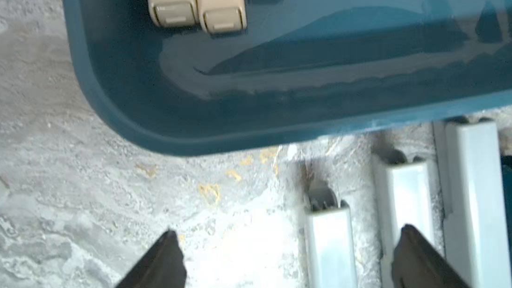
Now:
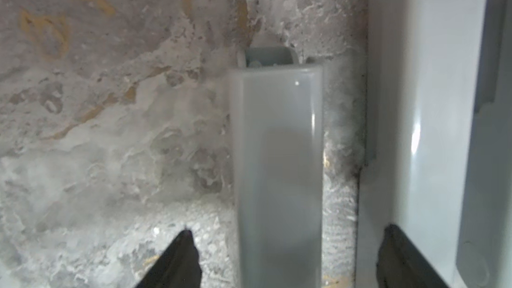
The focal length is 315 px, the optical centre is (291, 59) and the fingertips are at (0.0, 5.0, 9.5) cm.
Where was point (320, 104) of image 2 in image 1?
[351, 220]
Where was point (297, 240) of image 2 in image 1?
out of view
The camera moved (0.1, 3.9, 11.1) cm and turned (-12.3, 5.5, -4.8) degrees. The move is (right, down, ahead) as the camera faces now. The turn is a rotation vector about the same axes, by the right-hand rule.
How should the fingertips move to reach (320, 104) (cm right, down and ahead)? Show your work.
Same point in image 1: (351, 220)
Lens distortion: small, but non-square pixels can throw off triangulation
Estimated depth ≈ 9.1 cm
Right of the camera = (x - centre x) × depth / focal length = (320 - 291) × 9.1 / 315 = 0.8 cm
Down from the camera = (y - centre y) × depth / focal length = (104 - 59) × 9.1 / 315 = 1.3 cm
From the fingertips = (right, down, depth) - fingertips = (0.8, 1.3, 9.1) - (0.0, 5.0, 9.5) = (0.8, -3.7, -0.4) cm
If I closed now, would that point be between the fingertips? no
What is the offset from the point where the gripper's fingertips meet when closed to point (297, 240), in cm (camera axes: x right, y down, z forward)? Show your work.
Same point in image 1: out of view, so can't triangulate
Estimated depth ≈ 9.7 cm
Right of the camera ≈ 0.2 cm
Down from the camera ≈ 5.2 cm
From the fingertips = (right, down, depth) - fingertips = (0.2, 5.2, 9.7) - (0.0, 5.0, 9.5) = (0.2, 0.2, 0.2) cm
If I closed now, would that point be between the fingertips? yes
